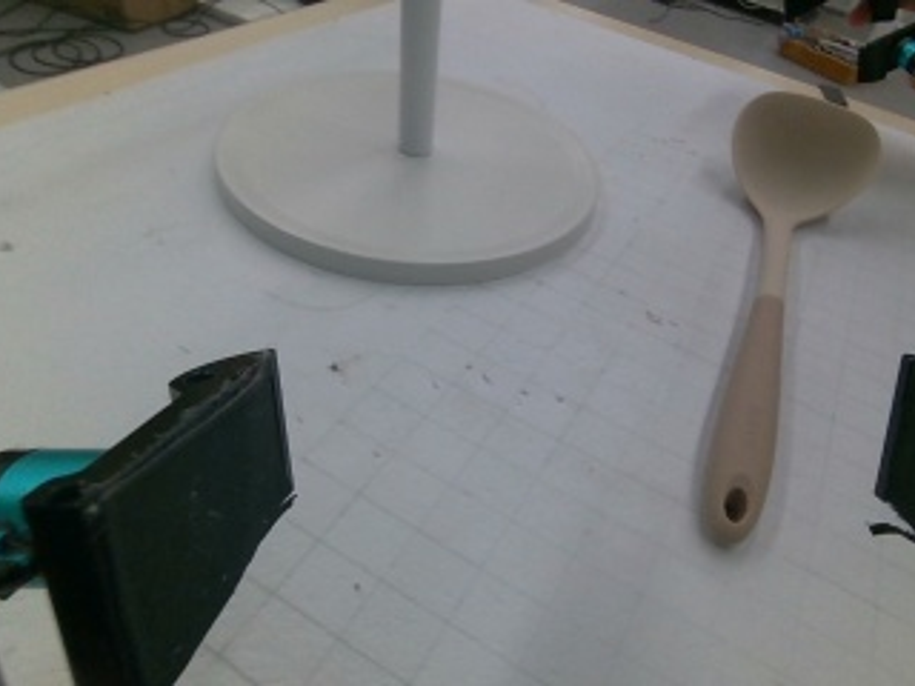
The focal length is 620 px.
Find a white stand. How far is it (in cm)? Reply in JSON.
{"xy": [404, 212], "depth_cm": 30.5}
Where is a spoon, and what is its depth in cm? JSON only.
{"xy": [804, 144], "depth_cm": 38.3}
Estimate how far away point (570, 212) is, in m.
0.33
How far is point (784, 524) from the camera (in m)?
0.22
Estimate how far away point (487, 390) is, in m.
0.25
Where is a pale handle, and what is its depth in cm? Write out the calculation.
Location: (744, 421)
Opposite edges: (720, 415), (776, 424)
Size in pixels = sqrt((776 - 720)^2 + (424 - 415)^2) = 57 px
Real size ≈ 2.2 cm
Depth = focal length * real size / size in pixels = 620 * 2.2 / 57 = 23.9 cm
